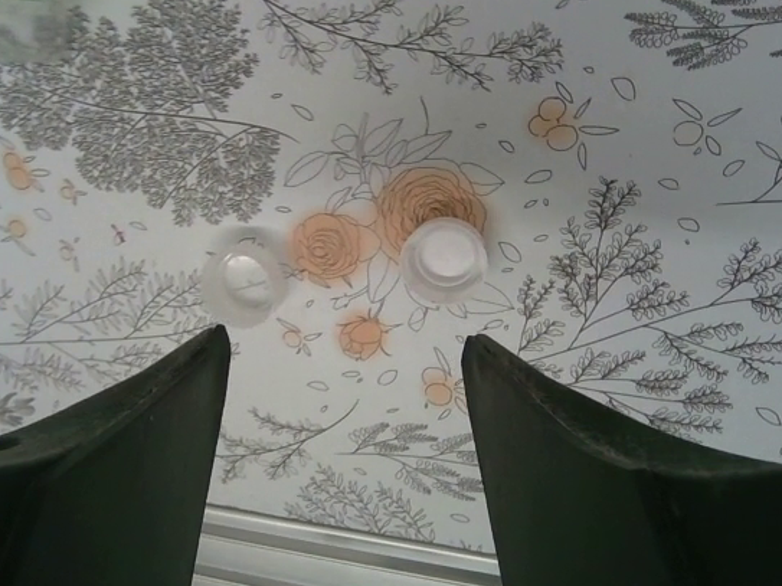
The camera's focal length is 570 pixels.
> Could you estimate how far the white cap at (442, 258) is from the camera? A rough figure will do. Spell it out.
Twenty centimetres.
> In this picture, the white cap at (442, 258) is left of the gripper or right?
Right.
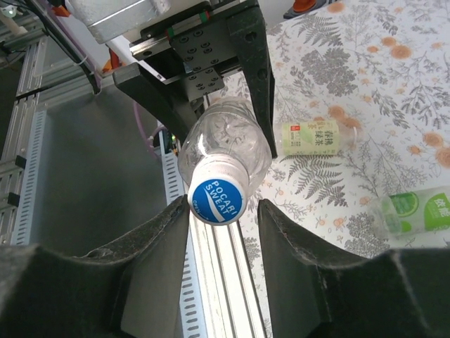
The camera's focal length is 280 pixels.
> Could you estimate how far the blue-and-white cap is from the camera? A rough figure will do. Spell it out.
Thirteen centimetres.
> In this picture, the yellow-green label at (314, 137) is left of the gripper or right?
Right.
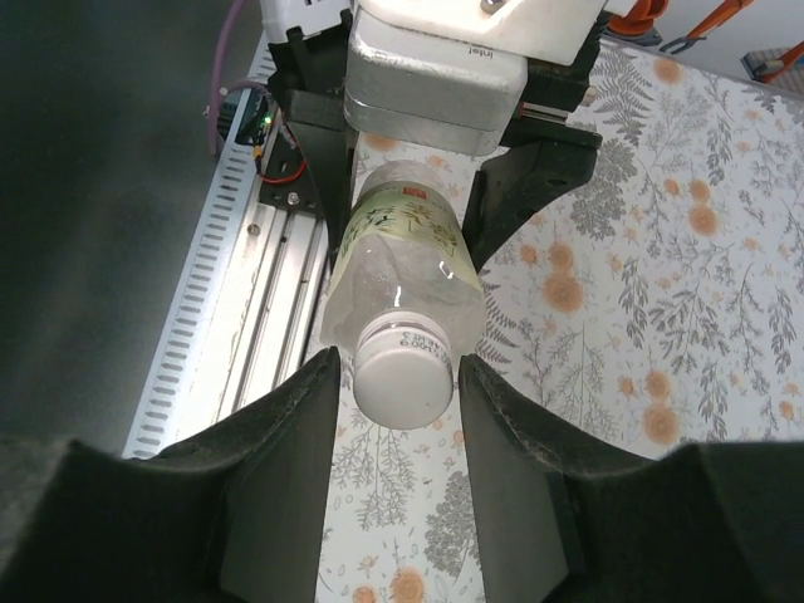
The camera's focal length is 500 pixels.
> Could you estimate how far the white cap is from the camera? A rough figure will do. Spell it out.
Fourteen centimetres.
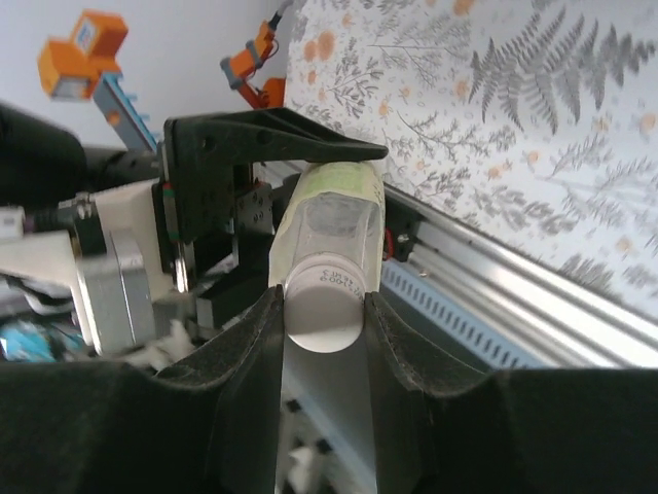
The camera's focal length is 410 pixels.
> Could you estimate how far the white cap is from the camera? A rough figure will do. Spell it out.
Fourteen centimetres.
